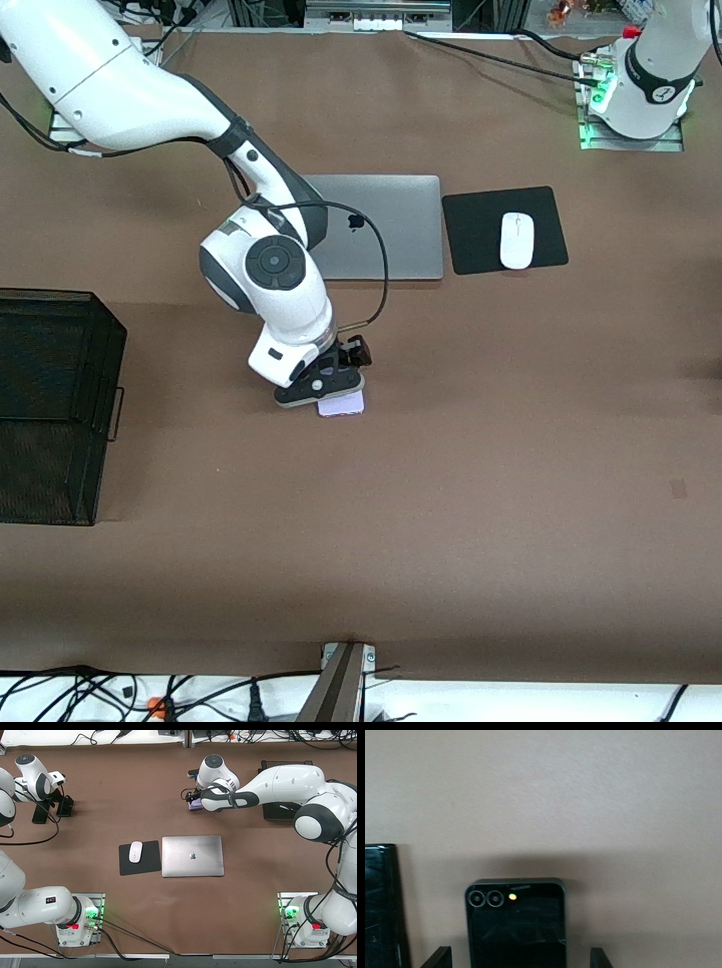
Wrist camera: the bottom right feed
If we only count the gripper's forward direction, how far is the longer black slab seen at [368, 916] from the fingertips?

16 mm ahead.

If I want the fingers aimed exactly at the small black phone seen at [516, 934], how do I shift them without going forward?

Shift it 3 mm to the left and 15 mm up.

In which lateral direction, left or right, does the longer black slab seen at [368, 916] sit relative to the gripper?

For the longer black slab seen at [368, 916], it's left.

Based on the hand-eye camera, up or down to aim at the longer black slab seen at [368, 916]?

Up from the camera's view.

